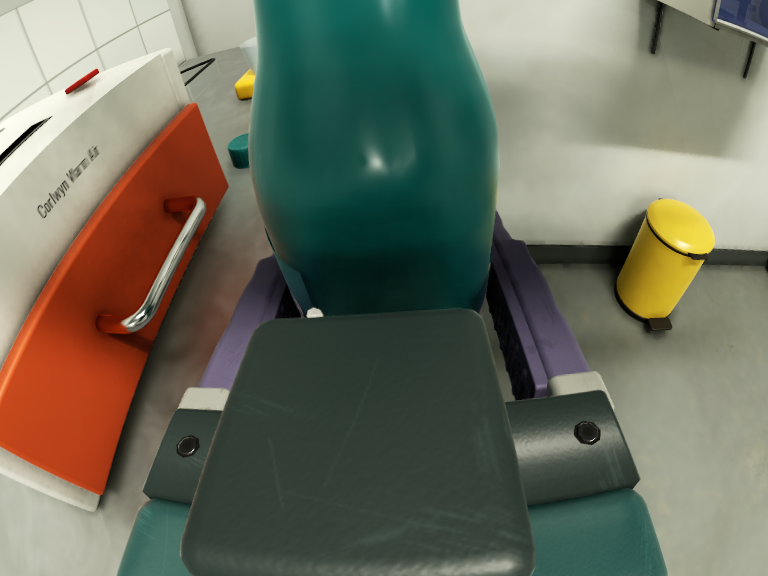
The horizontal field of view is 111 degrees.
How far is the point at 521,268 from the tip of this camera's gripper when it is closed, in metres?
0.069

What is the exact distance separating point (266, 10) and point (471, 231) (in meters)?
0.058

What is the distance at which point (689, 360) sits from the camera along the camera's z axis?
1.063 metres

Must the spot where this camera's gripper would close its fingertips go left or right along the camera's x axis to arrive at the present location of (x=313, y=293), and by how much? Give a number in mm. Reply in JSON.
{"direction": "left", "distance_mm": 19}

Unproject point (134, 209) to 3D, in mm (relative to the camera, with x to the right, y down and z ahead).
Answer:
(-156, -49, 211)

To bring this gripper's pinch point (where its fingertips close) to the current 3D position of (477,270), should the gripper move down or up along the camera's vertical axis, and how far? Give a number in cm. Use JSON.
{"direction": "down", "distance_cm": 2.4}

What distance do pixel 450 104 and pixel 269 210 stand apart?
39 millimetres

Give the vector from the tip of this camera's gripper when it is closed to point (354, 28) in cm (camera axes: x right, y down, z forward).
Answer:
(-0.8, -1.5, -11.1)

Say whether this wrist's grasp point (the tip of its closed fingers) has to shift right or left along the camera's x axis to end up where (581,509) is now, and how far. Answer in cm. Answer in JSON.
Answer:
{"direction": "right", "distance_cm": 2.4}

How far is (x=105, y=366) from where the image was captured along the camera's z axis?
18.4 centimetres

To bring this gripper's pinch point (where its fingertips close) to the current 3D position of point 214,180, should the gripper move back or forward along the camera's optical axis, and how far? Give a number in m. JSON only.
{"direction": "forward", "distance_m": 0.145}

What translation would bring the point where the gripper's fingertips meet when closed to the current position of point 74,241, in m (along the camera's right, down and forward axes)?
(-0.171, 0.002, 0.003)

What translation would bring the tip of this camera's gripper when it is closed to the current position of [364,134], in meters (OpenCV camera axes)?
(-0.007, 0.003, -0.105)

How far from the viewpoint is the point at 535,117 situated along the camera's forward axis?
97.3cm

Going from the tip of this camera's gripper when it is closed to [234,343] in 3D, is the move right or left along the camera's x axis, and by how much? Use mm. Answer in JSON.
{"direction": "left", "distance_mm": 42}

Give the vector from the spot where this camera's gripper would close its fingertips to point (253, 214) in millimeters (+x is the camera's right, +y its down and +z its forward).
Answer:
(-121, -38, 175)

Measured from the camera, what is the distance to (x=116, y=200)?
0.194 metres

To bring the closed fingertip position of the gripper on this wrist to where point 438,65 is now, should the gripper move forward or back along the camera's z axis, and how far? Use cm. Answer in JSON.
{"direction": "back", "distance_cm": 10.6}

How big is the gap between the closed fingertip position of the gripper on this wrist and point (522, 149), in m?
1.045

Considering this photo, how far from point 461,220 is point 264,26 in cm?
5.3
